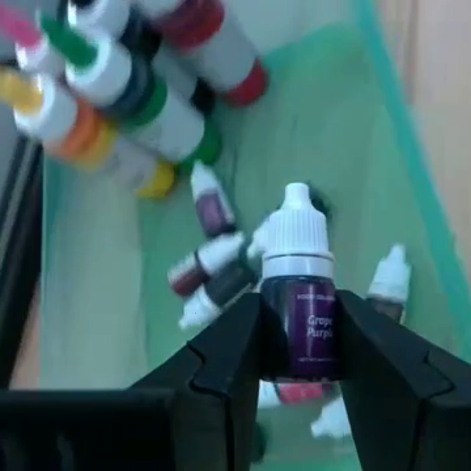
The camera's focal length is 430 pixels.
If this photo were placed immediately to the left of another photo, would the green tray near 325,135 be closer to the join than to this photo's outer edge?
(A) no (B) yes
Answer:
B
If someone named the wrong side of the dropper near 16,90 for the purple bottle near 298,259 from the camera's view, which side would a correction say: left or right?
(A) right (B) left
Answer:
A
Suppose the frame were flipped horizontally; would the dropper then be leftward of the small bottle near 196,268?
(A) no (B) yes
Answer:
A
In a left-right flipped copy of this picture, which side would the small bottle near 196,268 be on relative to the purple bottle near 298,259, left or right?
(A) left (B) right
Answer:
B
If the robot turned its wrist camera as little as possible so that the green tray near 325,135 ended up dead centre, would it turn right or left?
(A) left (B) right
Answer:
B
